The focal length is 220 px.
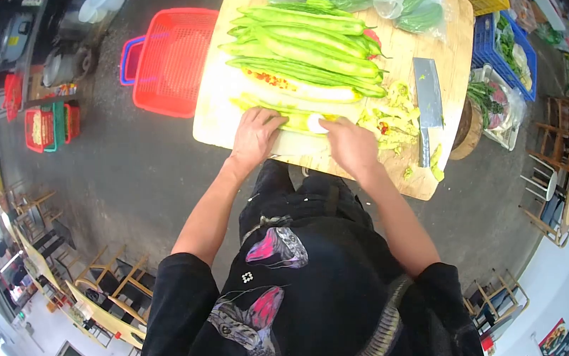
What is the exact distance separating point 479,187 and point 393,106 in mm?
1796

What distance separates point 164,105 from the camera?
29.70 inches

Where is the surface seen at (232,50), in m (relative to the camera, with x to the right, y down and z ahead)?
(-0.120, -0.298, 0.434)

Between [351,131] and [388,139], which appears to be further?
[388,139]

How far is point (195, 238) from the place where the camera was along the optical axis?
0.326 meters

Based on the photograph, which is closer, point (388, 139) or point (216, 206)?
point (216, 206)

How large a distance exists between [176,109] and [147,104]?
136 millimetres

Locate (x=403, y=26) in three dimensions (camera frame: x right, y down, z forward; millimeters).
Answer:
(319, -407, 411)

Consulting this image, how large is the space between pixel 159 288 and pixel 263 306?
15.6 cm

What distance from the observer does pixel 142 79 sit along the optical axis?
71.7 cm

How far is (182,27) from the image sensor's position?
0.693 metres

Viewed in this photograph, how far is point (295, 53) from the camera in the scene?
1.377 feet

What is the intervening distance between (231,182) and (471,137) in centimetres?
119.8

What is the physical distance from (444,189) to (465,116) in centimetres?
76.8

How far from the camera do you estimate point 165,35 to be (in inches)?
27.18

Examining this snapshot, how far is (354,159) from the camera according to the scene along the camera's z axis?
374 mm

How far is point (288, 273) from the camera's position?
325 millimetres

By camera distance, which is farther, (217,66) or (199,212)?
(217,66)

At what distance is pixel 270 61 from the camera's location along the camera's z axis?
17.13 inches

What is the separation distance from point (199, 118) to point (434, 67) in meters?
0.702

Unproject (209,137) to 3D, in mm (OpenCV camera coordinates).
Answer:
(-213, -116, 586)
